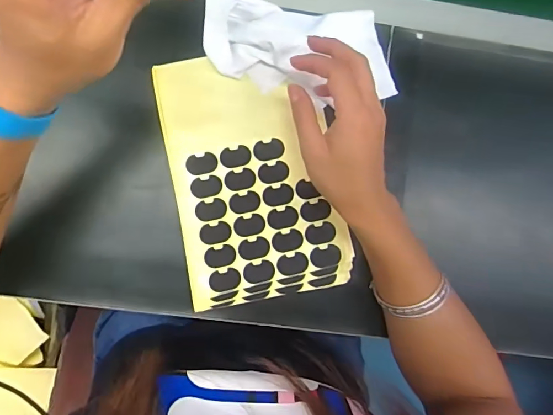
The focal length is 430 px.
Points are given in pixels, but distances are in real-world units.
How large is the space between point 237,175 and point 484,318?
791 millimetres

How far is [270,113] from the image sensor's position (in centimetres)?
40.3

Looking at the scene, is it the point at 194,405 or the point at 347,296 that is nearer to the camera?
the point at 194,405

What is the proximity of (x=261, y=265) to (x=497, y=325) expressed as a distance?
29.14 inches

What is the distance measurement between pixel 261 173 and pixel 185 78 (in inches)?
4.49

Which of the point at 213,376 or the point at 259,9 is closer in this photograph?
the point at 213,376

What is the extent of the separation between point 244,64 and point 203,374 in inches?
10.42

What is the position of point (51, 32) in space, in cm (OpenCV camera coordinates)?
(-9.3, -7.2, 16.7)

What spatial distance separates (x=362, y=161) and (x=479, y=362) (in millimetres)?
195

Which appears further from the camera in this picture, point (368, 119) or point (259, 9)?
point (259, 9)

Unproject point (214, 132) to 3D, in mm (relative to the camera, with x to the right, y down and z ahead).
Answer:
(-59, -71, 396)

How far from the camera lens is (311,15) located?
15.44 inches

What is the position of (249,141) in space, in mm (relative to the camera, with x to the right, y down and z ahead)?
(-26, -64, 400)

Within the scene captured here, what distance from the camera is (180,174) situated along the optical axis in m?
0.39

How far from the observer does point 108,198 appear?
0.43 meters

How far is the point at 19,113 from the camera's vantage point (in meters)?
0.21

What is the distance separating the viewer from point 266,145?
40.3cm

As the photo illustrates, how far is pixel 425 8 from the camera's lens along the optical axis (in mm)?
426

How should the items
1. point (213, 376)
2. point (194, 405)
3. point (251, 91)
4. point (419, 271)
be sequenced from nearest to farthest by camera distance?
1. point (194, 405)
2. point (213, 376)
3. point (419, 271)
4. point (251, 91)

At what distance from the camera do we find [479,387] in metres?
0.37

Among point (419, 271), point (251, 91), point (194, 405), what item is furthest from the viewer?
point (251, 91)

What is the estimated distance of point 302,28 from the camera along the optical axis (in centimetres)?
38.5

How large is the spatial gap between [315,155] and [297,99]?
49 mm
